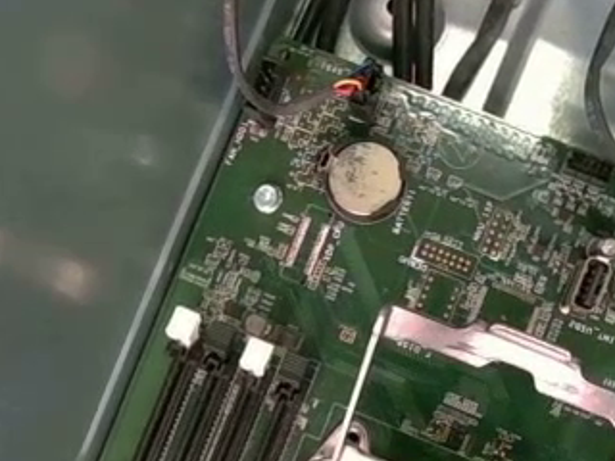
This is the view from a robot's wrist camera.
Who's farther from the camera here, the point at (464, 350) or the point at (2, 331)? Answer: the point at (464, 350)
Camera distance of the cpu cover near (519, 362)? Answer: 19.2 cm
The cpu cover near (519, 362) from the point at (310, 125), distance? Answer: 8.6 cm
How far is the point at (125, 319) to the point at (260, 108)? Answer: 6.5 cm
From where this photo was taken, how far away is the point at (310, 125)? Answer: 21.7 cm
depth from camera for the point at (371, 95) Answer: 20.3 cm
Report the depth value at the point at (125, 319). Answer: 20.3 cm
